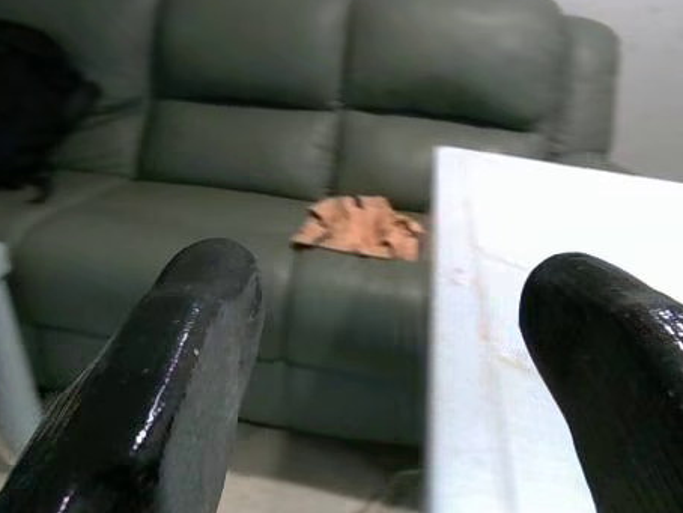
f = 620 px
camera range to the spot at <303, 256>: 1093 millimetres
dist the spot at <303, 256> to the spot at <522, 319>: 991 millimetres
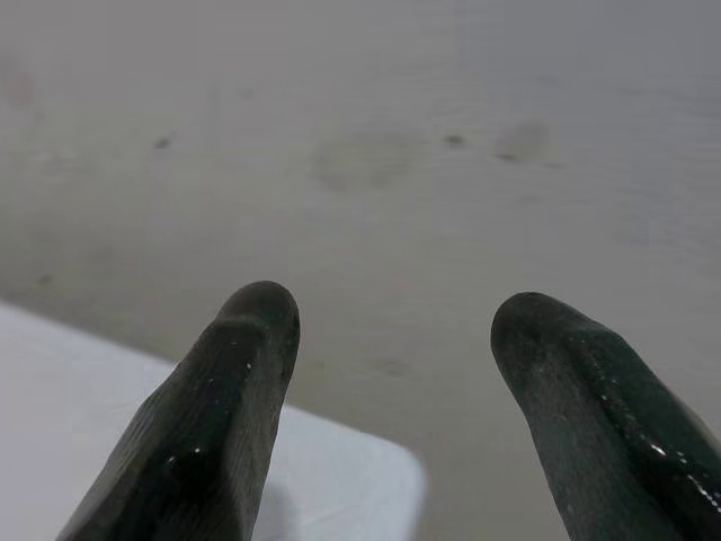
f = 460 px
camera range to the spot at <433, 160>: 310 millimetres
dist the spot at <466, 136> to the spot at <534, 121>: 41 millimetres
